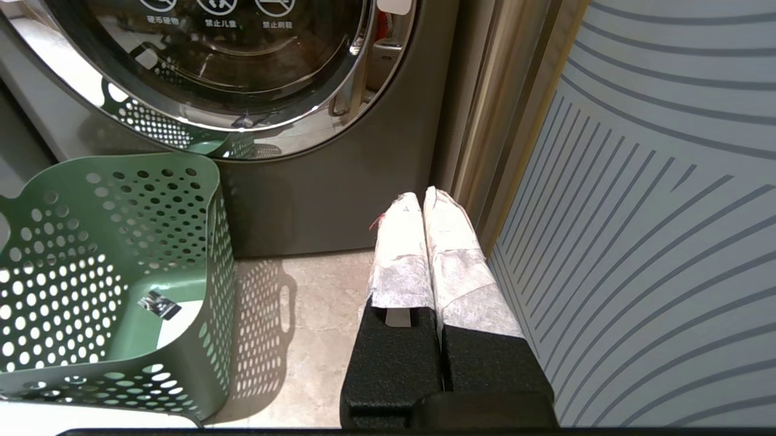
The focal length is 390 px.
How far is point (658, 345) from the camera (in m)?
0.203
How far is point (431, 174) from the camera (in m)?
0.821
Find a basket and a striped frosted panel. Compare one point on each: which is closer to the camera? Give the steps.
Basket: at (122, 273), depth ≈ 76.7 cm
Striped frosted panel: at (655, 212), depth ≈ 19.8 cm
Comparison: 19.8 < 76.7
Closer: striped frosted panel
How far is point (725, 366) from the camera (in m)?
0.167
